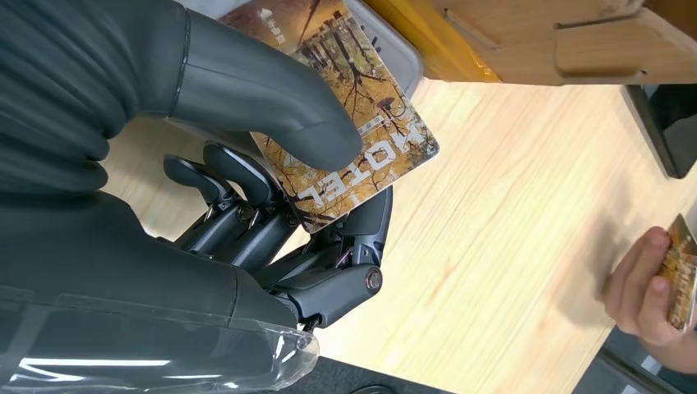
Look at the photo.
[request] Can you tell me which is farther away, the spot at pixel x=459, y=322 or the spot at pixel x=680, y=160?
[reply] The spot at pixel x=680, y=160
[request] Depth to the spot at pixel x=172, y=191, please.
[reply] About 19.1 centimetres
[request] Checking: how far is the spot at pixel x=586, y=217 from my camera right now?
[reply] About 33.0 centimetres
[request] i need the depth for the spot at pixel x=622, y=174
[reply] About 33.5 centimetres
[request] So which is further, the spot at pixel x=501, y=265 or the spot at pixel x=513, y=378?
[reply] The spot at pixel x=513, y=378
